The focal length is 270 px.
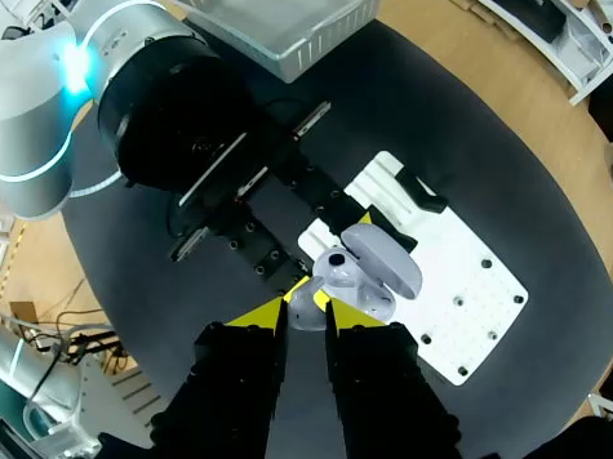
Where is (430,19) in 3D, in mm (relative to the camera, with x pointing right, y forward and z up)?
(737, 1147, 1239)

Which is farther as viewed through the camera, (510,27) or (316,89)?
(510,27)

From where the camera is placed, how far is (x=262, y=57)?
31.6 cm

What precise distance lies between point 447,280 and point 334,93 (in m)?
0.290

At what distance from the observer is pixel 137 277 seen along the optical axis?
34.6cm

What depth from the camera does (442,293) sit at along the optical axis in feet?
0.979

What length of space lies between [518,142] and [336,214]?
369 mm

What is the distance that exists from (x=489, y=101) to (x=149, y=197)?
152.0 centimetres

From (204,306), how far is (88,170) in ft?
1.090

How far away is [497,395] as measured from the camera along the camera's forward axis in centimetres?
27.6

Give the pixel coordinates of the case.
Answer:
[363,268]

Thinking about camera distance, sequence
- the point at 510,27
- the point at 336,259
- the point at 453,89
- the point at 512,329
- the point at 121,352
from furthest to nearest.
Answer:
the point at 510,27
the point at 121,352
the point at 453,89
the point at 512,329
the point at 336,259

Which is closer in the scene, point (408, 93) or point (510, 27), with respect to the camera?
point (408, 93)

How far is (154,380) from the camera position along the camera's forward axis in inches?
13.03

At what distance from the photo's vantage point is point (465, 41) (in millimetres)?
1113

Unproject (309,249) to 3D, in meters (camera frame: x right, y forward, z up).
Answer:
(0.003, 0.320, -0.023)

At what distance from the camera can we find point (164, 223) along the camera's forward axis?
0.347 m

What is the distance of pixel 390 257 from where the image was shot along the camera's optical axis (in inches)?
4.81
